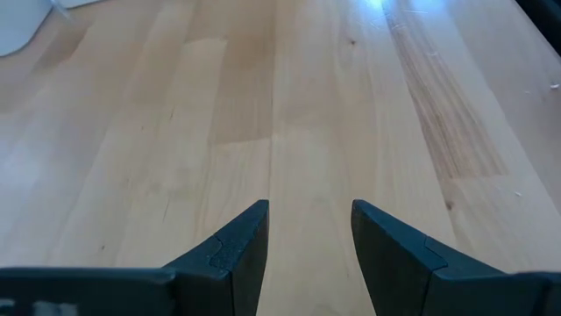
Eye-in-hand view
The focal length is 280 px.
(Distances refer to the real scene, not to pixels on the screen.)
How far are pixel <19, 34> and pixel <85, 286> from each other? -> 46.2 centimetres
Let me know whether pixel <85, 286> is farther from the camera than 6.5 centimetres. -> No
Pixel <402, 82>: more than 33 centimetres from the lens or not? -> No
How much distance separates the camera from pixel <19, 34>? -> 34.5 centimetres
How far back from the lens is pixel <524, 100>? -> 17.2 centimetres
